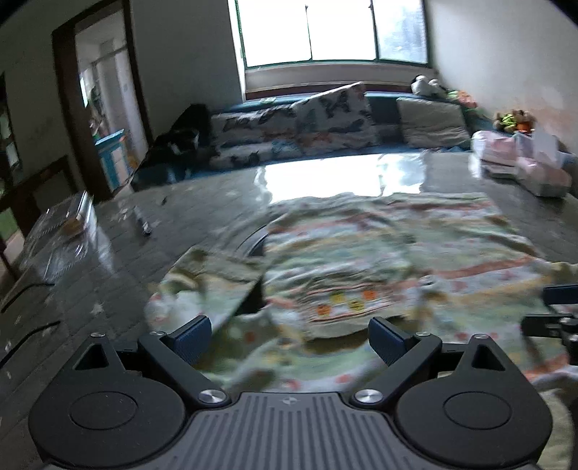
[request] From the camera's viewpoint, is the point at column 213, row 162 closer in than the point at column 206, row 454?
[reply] no
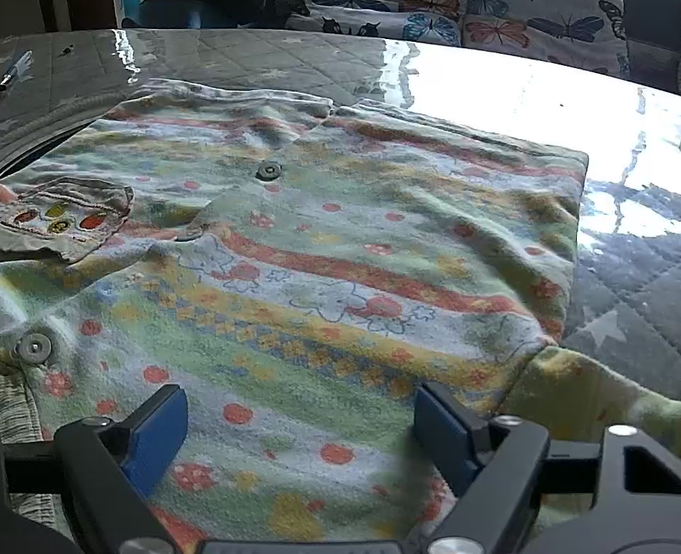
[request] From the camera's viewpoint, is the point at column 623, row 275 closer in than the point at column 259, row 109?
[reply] yes
